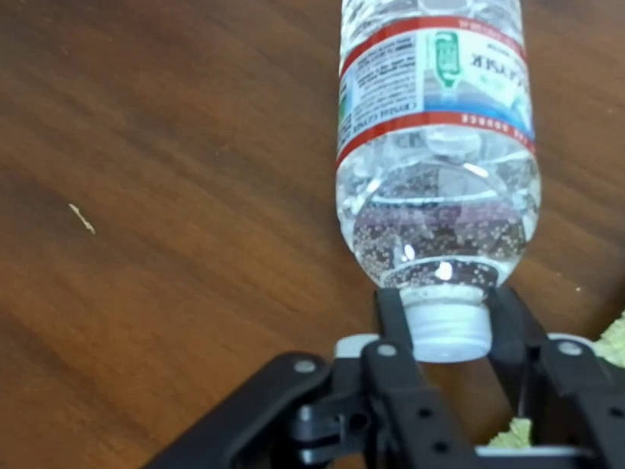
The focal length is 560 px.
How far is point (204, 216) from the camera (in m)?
0.21
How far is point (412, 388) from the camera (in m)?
0.10
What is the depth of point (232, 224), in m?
0.21
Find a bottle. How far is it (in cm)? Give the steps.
Position in the image: (438, 172)
Edge pixels: (337, 171), (537, 171)
Span in the image = 537 − 337 = 200 px
Physical span ≈ 5.9 cm
Depth = focal length × physical span / span in the image = 560 × 5.9 / 200 = 16.5 cm
